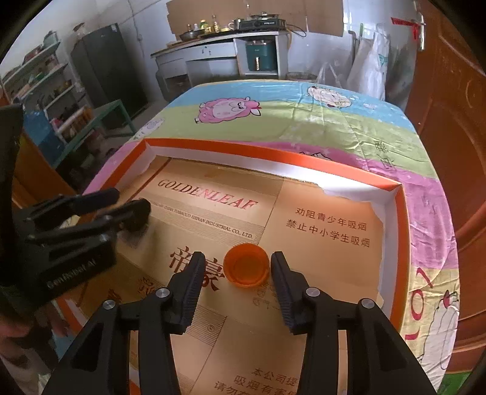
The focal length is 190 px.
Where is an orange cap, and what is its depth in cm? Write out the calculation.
Position in the image: (245, 263)
Endpoints: (246, 243), (246, 287)
Size in the image = 287 - 243 = 44 px
Physical size: about 2.9 cm
Distance from the camera = focal length * physical size / size in the image = 190 * 2.9 / 44 = 12.5 cm
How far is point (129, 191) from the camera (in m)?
0.200
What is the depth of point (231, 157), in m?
0.187
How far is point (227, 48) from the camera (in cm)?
106.1
